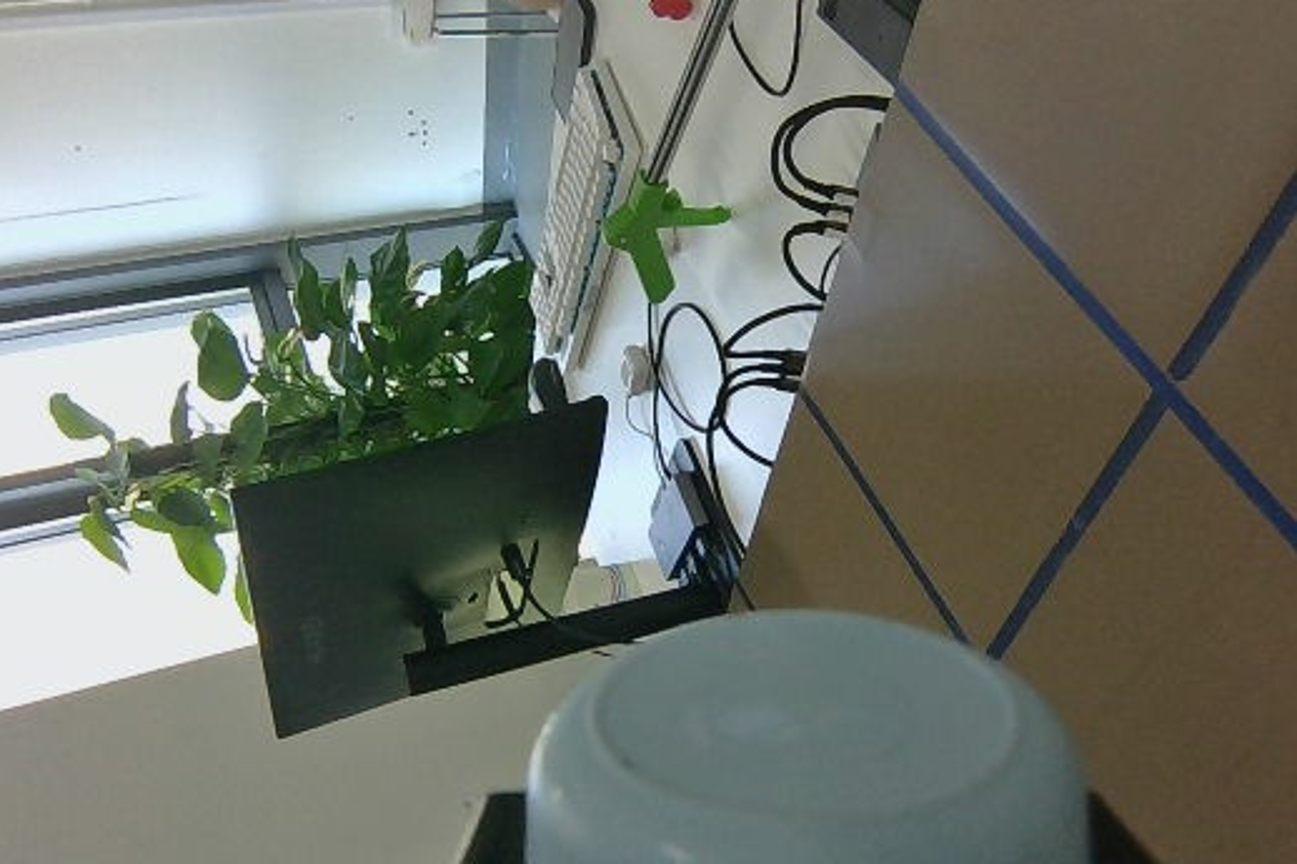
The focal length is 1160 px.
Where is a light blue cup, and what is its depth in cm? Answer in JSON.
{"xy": [807, 817], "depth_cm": 10.5}
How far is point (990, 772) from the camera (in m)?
0.113
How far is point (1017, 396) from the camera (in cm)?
60.7
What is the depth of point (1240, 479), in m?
0.486
